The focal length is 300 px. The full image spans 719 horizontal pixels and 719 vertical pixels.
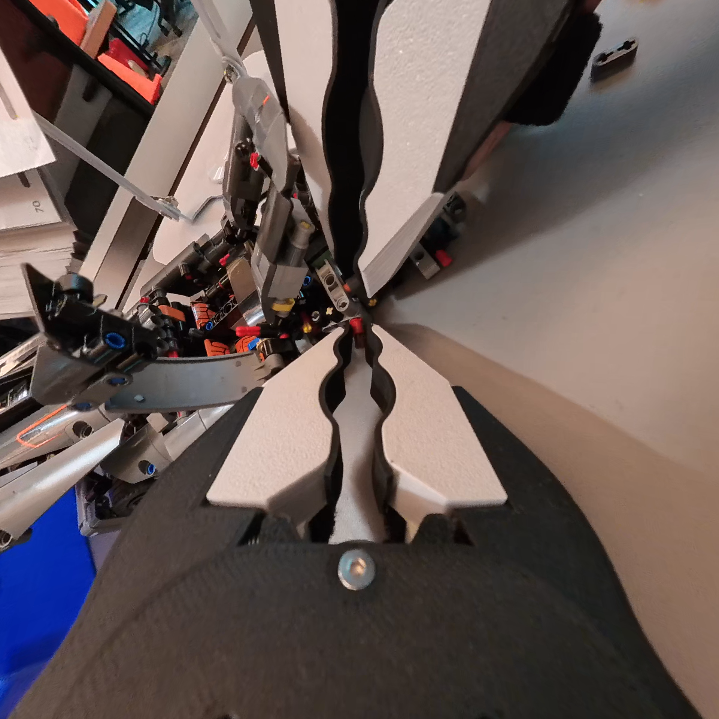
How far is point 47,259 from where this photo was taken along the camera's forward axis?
12.2 centimetres

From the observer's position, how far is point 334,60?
0.082m

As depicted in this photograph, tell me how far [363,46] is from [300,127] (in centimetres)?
2.9

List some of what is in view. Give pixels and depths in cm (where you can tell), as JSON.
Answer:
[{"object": "bench", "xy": [583, 252], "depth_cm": 12.2}, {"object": "small red pin", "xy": [355, 324]}]

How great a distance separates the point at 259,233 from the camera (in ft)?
0.370

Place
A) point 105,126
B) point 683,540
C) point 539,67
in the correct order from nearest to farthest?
point 539,67, point 683,540, point 105,126

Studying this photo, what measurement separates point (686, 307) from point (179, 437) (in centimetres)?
20.7

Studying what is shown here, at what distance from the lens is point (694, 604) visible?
87 mm

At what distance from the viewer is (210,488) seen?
0.216ft

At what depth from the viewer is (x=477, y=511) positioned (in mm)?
61

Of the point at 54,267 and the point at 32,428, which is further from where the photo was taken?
the point at 32,428

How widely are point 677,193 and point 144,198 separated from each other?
1.072ft

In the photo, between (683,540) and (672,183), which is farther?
(672,183)

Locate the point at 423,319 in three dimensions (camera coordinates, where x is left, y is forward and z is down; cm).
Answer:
(-3.2, 14.9, -2.0)

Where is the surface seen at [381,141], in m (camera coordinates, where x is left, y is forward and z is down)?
(-0.006, 0.087, -0.063)

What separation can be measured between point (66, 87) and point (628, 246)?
1332mm

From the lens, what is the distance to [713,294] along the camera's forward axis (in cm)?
10.0

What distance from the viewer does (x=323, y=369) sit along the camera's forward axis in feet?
0.336
